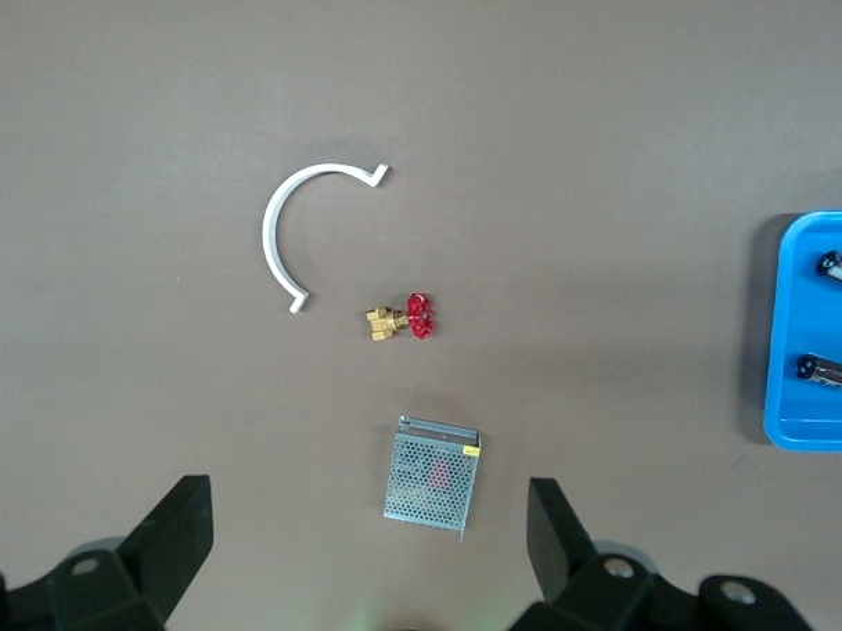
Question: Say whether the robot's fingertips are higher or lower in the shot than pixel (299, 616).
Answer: higher

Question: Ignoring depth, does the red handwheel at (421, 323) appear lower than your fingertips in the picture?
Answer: no

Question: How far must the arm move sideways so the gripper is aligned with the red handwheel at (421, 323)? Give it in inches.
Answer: right by 1.2 in

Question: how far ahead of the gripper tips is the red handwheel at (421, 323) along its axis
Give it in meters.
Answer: 0.433 m

